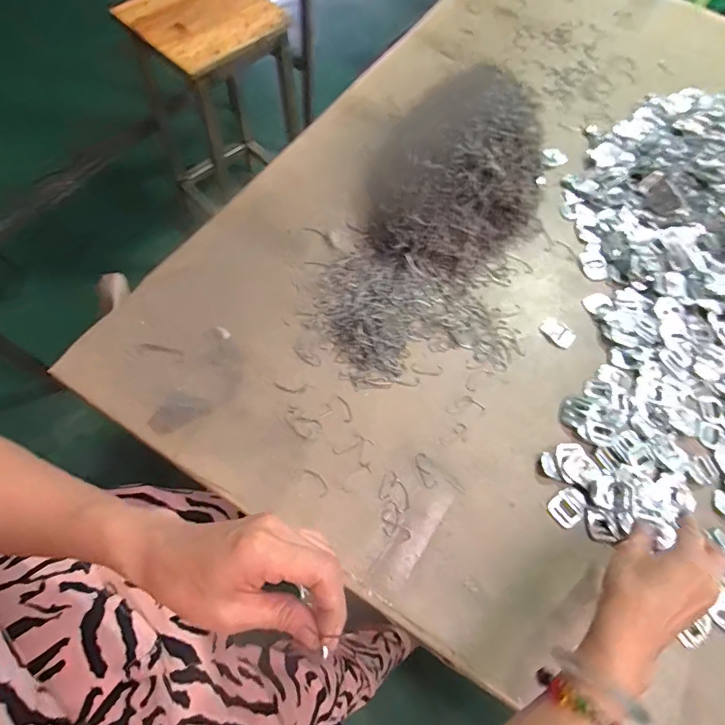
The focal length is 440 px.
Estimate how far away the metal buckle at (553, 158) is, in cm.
64.5
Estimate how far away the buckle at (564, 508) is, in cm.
44.1
